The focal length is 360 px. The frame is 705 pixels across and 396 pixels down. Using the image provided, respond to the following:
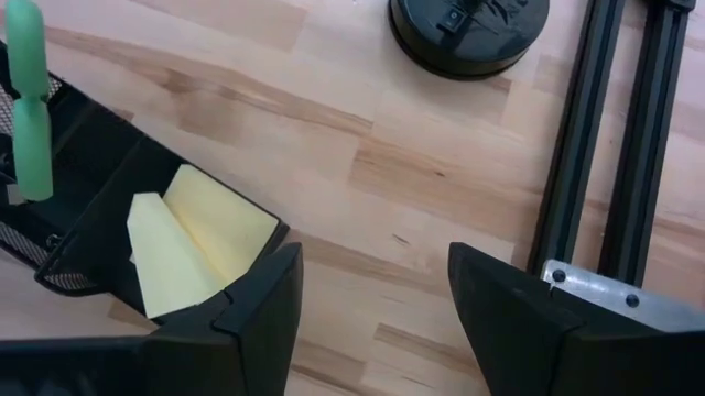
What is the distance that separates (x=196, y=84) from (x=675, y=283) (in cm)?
40.8

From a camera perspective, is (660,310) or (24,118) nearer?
(24,118)

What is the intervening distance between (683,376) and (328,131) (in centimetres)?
25.9

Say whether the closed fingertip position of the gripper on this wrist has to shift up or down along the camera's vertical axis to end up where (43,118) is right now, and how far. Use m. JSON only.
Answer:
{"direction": "up", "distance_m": 0.047}

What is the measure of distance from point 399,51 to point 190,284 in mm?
238

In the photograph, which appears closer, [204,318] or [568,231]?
[204,318]

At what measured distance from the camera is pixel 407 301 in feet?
0.868

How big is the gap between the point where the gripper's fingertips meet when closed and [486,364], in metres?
0.039

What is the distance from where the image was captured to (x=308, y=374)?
0.252 m

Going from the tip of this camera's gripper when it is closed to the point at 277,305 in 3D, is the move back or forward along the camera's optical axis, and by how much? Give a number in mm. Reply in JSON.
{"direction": "back", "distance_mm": 35}

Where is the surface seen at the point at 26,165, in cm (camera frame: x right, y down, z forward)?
(-12.0, -1.1, 13.2)

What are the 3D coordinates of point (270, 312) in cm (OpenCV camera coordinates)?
(-1.6, 2.3, 7.1)

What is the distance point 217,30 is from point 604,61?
0.317 m

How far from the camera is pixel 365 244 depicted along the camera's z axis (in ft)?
0.887

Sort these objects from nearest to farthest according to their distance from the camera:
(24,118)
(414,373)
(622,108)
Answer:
(24,118) → (414,373) → (622,108)

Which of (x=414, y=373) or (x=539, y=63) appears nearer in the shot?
(x=414, y=373)

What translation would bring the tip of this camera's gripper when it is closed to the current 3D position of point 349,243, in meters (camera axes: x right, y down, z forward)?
(-0.011, 0.017, 0.161)

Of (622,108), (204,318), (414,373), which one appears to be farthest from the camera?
(622,108)

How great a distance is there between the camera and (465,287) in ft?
0.312

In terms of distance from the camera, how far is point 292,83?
289mm

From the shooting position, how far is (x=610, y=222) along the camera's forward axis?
27.9 cm

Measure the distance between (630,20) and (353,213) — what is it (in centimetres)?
30.1

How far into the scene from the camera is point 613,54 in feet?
0.957

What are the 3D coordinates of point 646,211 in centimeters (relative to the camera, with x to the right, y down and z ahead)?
(22.4, 1.2, 26.8)

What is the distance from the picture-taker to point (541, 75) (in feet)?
0.996

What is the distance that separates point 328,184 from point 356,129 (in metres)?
0.050

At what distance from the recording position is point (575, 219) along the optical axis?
0.263 m
